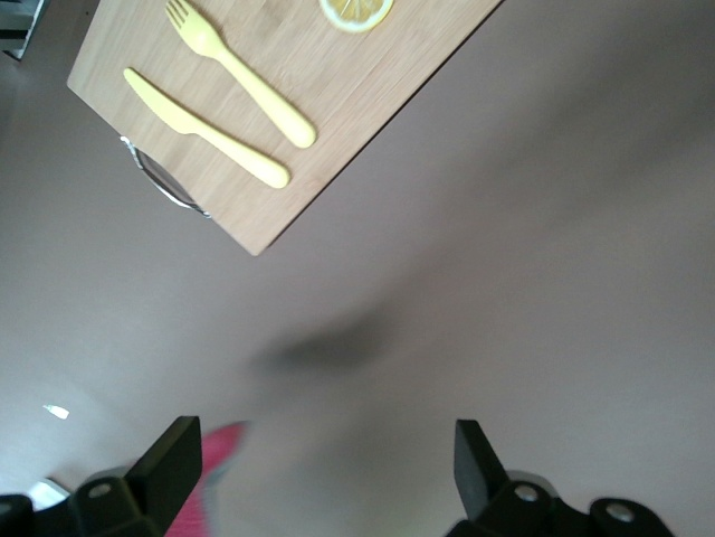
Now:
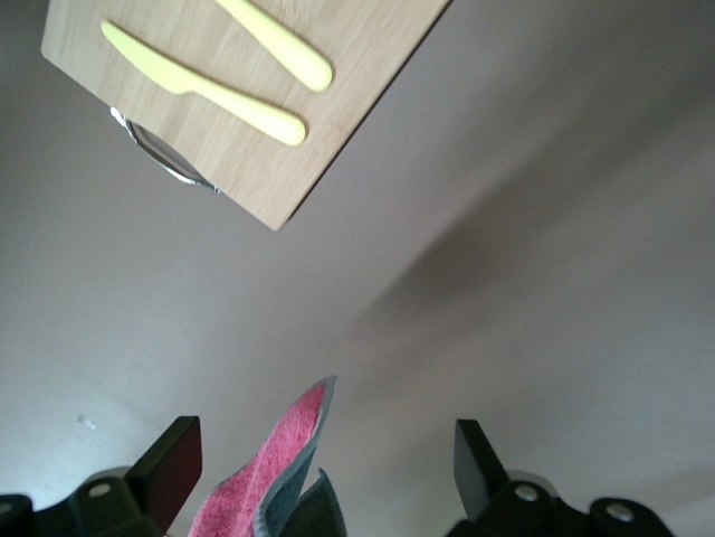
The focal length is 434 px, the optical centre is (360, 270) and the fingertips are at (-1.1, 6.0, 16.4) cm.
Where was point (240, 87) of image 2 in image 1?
[237, 136]
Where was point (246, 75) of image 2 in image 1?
[243, 127]
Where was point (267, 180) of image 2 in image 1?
[252, 214]
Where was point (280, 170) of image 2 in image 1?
[264, 207]
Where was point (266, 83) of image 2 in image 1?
[260, 135]
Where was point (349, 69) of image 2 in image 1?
[329, 134]
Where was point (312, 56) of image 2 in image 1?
[299, 120]
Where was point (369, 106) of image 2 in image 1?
[343, 165]
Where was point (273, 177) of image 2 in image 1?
[257, 211]
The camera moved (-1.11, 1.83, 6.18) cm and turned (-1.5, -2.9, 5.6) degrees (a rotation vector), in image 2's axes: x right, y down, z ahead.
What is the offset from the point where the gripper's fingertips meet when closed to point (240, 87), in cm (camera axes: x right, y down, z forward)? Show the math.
Same point in image 1: (237, 136)
Lens distortion: small
Without the rotation = (237, 136) rotated by (1.5, 2.9, -5.6) degrees = (247, 137)
Disparity in y = 137 − 87 = 50 px
Pixels from centre = 137 − 270 = -133 px
Depth = (focal length × move down − pixels from centre × move ahead) / disparity = (434 × 1.83 − (-133) × 6.18) / 50 = (794.22 − (-821.94)) / 50 = 1616.16 / 50 = 32.3 cm
Right of the camera = (x − centre x) × depth / focal length = (240 − 360) × 32.3 / 434 = -8.9 cm
Down from the camera = (y − centre y) × depth / focal length = (87 − 270) × 32.3 / 434 = -13.6 cm
From the fingertips = (right, down, depth) − fingertips = (-8.9, -13.6, 32.3) − (-1.1, 6.0, 16.4) = (-7.8, -19.6, 15.9) cm
Between the fingers? no
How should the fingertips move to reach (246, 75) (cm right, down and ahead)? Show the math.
Same point in image 1: (243, 127)
Lens distortion: small
Without the rotation = (243, 127) rotated by (1.5, 2.9, -5.6) degrees = (252, 127)
Disparity in y = 127 − 75 = 52 px
Pixels from centre = 127 − 270 = -143 px
Depth = (focal length × move down − pixels from centre × move ahead) / disparity = (434 × 1.83 − (-143) × 6.18) / 52 = (794.22 − (-883.74)) / 52 = 1677.96 / 52 = 32.3 cm
Right of the camera = (x − centre x) × depth / focal length = (246 − 360) × 32.3 / 434 = -8.5 cm
Down from the camera = (y − centre y) × depth / focal length = (75 − 270) × 32.3 / 434 = -14.5 cm
From the fingertips = (right, down, depth) − fingertips = (-8.5, -14.5, 32.3) − (-1.1, 6.0, 16.4) = (-7.4, -20.5, 15.9) cm
Between the fingers? no
